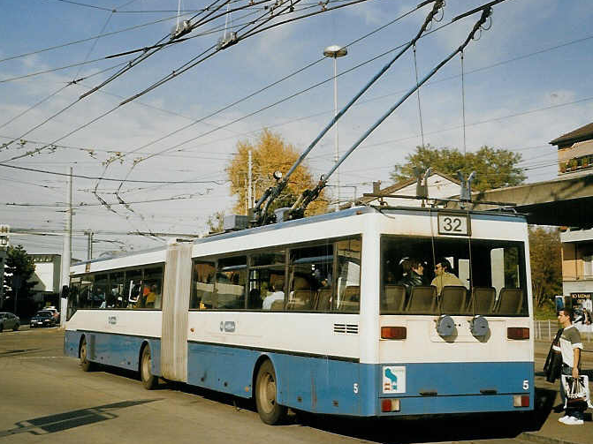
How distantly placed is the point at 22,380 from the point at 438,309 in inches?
483

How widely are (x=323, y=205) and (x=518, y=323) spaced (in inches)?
1732

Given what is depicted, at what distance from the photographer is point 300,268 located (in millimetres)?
11572

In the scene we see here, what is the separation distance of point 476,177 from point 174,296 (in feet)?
156

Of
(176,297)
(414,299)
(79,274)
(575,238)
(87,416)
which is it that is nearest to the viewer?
(414,299)

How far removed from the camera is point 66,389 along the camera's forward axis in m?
16.7

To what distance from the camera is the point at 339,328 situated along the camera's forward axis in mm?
10363

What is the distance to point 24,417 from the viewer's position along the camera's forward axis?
12424 millimetres

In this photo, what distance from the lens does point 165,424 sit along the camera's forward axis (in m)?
11.9

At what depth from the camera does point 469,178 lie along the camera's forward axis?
38.6 ft

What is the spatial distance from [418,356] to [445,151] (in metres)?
55.1

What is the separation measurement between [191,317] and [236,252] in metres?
2.29

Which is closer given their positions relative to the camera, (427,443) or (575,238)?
(427,443)

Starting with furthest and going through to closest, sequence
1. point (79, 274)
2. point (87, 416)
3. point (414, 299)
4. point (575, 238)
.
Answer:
point (575, 238) > point (79, 274) > point (87, 416) > point (414, 299)

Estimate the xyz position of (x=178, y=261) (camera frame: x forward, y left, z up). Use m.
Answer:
(16.16, 2.45, -0.83)

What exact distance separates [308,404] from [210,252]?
468 centimetres

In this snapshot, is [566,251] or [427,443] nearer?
[427,443]

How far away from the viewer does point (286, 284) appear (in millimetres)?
11871

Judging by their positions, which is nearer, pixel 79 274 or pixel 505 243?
pixel 505 243

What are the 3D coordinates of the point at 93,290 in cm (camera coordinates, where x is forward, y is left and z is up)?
(2154, 564, -191)

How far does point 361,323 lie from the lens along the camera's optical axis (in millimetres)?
9909

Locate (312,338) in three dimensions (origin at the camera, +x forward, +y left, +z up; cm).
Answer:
(1102, -23, -165)

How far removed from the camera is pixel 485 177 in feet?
202
